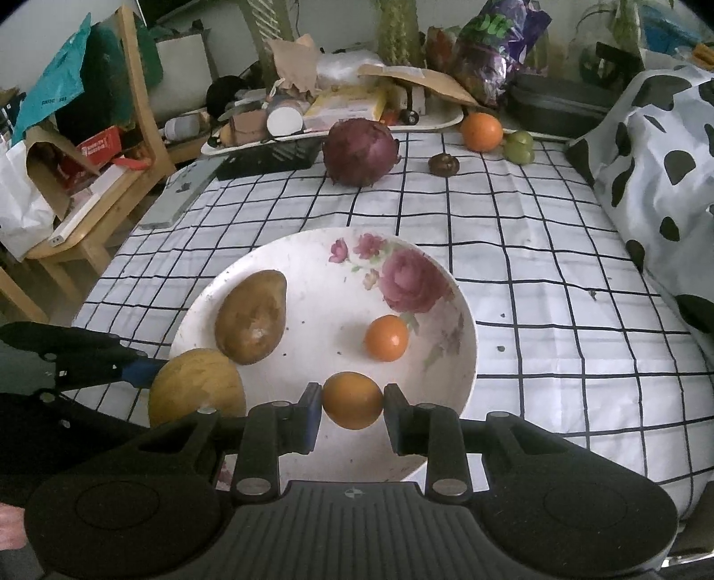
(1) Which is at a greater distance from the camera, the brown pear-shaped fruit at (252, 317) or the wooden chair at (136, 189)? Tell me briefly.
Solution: The wooden chair.
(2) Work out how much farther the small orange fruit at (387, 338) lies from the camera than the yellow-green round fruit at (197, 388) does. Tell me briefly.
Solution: Roughly 0.051 metres.
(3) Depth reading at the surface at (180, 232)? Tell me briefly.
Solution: Maybe 0.362 metres.
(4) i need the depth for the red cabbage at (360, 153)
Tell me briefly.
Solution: About 0.299 metres from the camera.
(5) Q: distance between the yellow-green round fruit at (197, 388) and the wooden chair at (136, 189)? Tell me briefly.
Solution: 0.820 metres
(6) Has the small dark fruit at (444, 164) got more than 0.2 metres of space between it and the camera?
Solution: yes
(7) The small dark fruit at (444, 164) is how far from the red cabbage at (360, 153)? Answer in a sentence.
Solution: That's roughly 0.094 metres.
